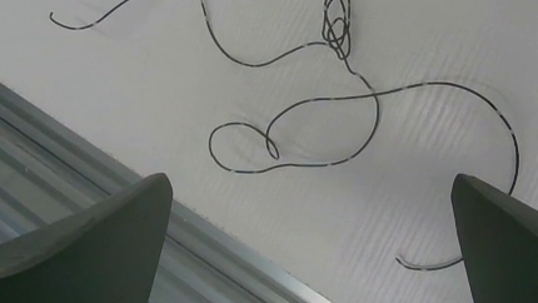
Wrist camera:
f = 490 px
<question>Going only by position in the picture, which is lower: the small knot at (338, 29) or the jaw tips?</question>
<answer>the jaw tips</answer>
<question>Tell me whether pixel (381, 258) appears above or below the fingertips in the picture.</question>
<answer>below</answer>
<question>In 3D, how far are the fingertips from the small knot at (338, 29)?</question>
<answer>18.3 centimetres</answer>
